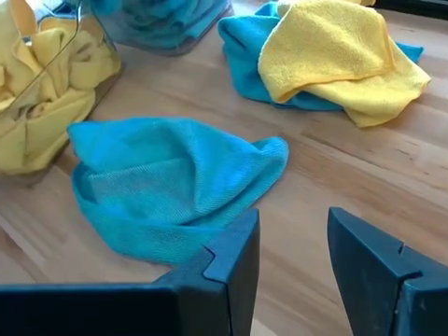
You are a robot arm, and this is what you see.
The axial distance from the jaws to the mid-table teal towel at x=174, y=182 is 0.19 meters.
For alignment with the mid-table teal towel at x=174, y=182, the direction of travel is left.
